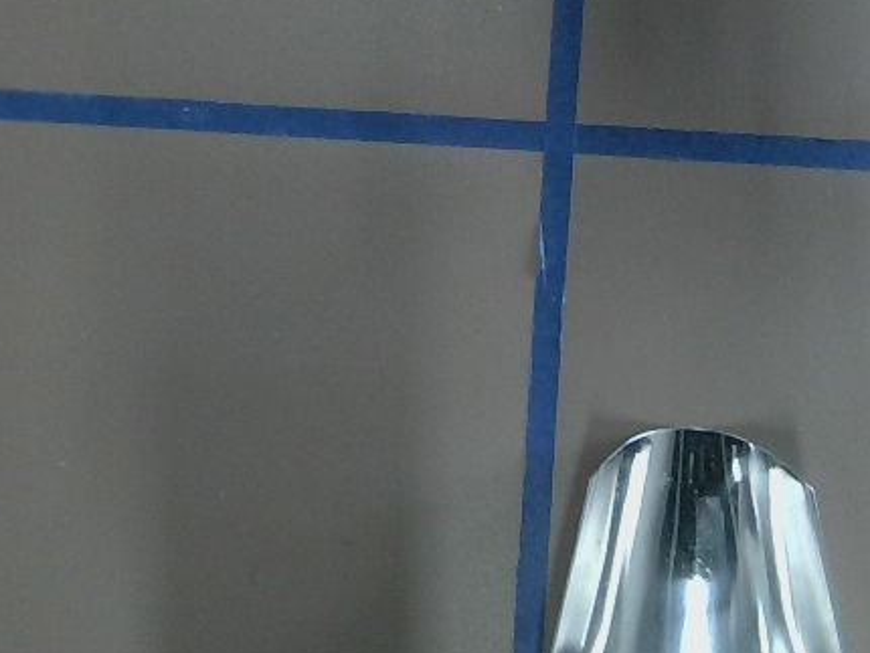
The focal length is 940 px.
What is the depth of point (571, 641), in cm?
30.1
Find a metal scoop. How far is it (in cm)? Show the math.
Position in the image: (703, 633)
Edges: (561, 611), (834, 611)
Span in the image = 834 - 561 = 273 px
True span ≈ 8.9 cm
Depth = focal length * true span / span in the image = 940 * 8.9 / 273 = 30.6 cm
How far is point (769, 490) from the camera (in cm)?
30.5
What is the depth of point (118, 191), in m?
0.308
